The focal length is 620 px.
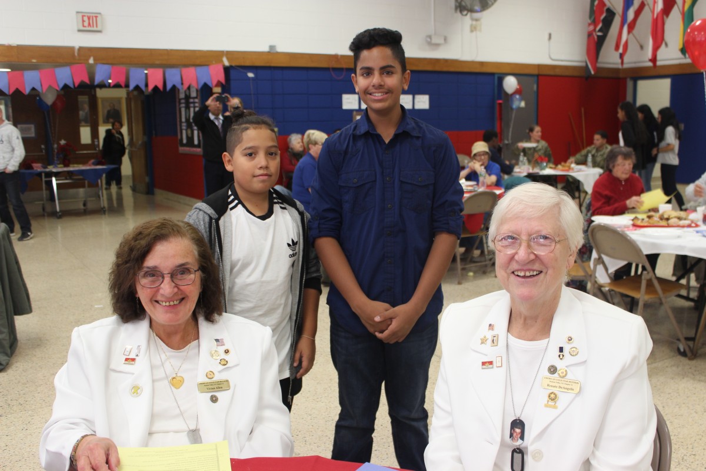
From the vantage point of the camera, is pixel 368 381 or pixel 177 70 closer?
pixel 368 381

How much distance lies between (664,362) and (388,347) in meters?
2.51

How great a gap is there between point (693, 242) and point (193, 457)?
3.42m

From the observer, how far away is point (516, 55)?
11.7 metres

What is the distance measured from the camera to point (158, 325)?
1692 mm

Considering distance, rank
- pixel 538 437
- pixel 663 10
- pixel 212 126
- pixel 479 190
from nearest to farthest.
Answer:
1. pixel 538 437
2. pixel 479 190
3. pixel 212 126
4. pixel 663 10

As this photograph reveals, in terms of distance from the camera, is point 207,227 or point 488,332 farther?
point 207,227

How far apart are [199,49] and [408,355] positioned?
24.7 feet

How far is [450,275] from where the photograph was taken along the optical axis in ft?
19.8

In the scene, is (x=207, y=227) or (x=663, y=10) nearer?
(x=207, y=227)

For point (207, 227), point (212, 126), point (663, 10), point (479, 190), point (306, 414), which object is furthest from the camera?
point (663, 10)

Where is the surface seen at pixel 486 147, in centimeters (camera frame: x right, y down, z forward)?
(152, -100, 706)

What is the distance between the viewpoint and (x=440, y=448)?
1.54 meters

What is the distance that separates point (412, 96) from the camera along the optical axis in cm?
1052

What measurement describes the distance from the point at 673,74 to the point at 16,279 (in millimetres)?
12653

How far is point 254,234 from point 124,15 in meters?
7.23

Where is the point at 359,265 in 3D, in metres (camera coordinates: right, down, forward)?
(0.02, 0.10, 2.07)

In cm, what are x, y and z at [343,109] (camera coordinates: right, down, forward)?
(-15, -200, 987)

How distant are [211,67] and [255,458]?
7.67m

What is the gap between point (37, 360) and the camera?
4.00 m

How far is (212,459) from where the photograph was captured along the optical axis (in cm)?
134

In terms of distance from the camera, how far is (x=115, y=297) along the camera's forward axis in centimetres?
166

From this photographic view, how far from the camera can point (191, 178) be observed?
419 inches
